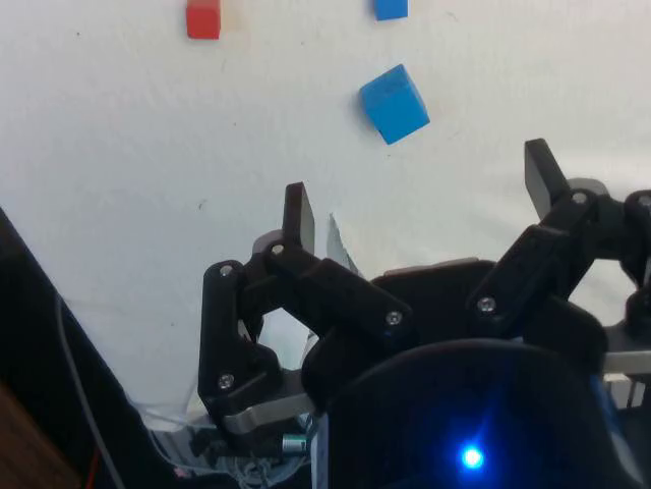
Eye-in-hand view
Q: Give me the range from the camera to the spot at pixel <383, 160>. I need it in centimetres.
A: 70.4 cm.
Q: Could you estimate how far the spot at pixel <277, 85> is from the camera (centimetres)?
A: 63.7 cm.
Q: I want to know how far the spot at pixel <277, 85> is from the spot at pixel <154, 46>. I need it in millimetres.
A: 124 mm.
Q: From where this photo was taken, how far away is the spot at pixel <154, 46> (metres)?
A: 0.603 m.
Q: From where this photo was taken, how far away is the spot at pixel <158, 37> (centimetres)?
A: 59.8 cm.
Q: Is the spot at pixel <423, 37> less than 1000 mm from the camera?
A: Yes.
